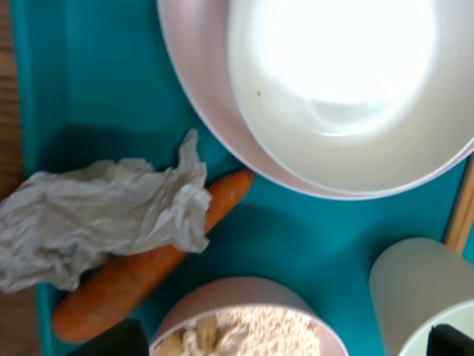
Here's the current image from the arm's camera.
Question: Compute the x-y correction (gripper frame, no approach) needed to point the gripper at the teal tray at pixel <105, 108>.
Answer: left by 0.087 meters, up by 0.037 meters

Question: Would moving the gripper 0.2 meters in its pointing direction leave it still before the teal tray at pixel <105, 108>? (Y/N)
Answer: N

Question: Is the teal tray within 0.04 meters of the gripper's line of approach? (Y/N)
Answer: N

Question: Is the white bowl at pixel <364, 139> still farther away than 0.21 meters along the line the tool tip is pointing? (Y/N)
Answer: N

